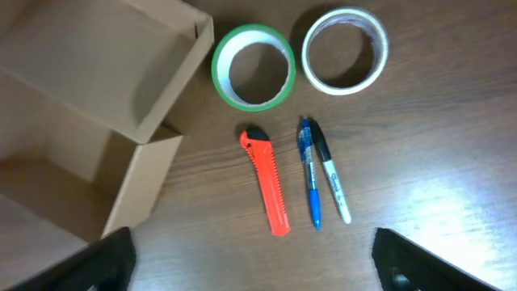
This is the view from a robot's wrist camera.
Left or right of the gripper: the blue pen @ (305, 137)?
right

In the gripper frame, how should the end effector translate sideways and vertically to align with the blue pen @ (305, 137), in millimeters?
59 millimetres right; 54 millimetres down

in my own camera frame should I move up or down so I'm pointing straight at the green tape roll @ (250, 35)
up

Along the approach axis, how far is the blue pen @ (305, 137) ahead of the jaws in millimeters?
roughly 225 millimetres

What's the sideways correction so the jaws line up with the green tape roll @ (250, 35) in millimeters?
8 millimetres left

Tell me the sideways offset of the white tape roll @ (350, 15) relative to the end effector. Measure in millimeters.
101 millimetres right

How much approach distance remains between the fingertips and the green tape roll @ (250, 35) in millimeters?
roughly 240 millimetres

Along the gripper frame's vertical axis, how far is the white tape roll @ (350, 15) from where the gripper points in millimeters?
81 millimetres up

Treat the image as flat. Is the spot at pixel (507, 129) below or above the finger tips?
above

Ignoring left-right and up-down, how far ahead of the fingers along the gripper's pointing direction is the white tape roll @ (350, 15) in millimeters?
roughly 242 millimetres

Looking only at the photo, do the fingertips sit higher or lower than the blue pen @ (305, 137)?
lower

